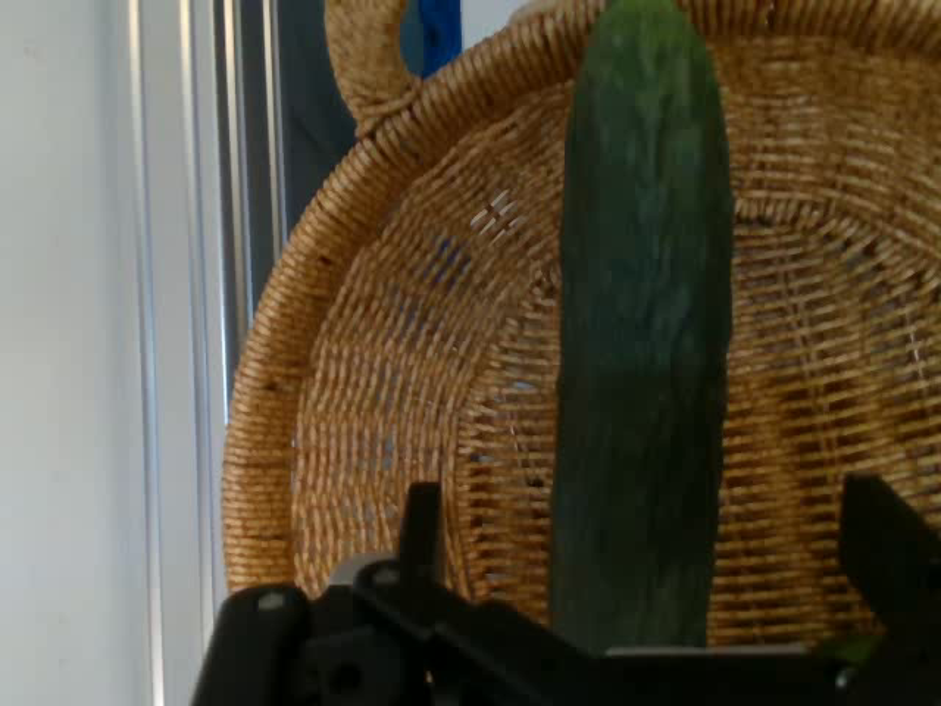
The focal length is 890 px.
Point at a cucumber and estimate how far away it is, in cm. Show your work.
Position in the image: (641, 322)
Edges: (562, 323), (730, 329)
Size in the image = √((730 − 562)² + (329 − 323)²) = 168 px
True size ≈ 3.7 cm
Depth = focal length × true size / size in the image = 890 × 3.7 / 168 = 19.6 cm
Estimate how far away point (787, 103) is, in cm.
24.0
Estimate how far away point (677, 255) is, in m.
0.19
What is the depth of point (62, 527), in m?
0.40
